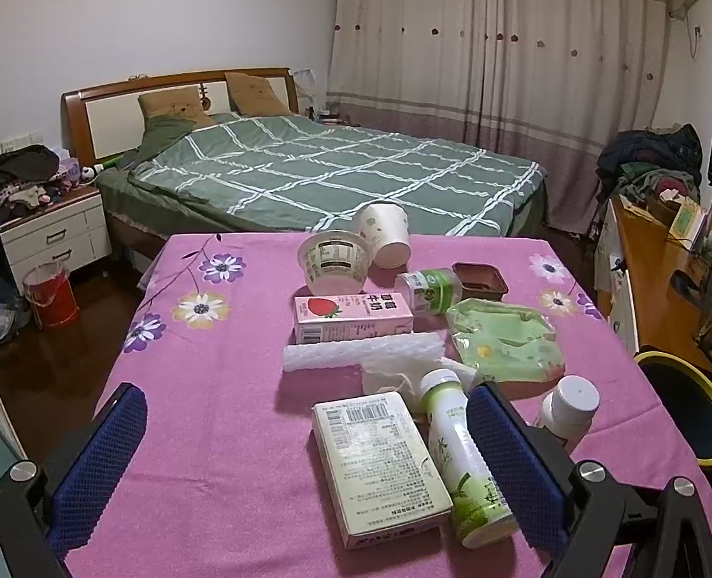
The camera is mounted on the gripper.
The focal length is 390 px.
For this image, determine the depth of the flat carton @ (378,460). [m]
~0.26 m

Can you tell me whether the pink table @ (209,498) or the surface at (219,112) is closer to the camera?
the pink table @ (209,498)

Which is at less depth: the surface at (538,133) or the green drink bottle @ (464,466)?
the green drink bottle @ (464,466)

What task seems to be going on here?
Probably picking up or sorting items on a table.

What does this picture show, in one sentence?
A gripper's two dark blue pads reach over a table with a pink floral cloth holding assorted bottles, cartons and cups, with a bed and curtains in the room behind.

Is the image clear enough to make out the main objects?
Yes, the room is adequately lit and the main objects are easy to make out, though fine text is hard to read.

